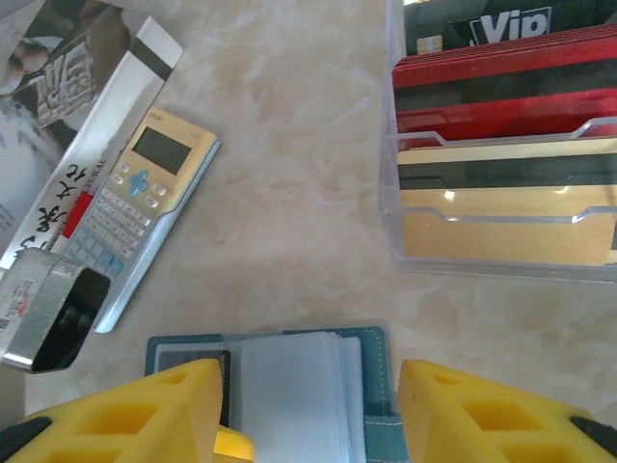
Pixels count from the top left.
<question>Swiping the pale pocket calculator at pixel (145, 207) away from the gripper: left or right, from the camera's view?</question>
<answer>left</answer>
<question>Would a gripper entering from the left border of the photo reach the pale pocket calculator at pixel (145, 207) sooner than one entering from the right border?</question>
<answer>yes</answer>
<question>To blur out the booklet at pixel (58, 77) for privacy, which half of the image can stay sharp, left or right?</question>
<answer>right</answer>
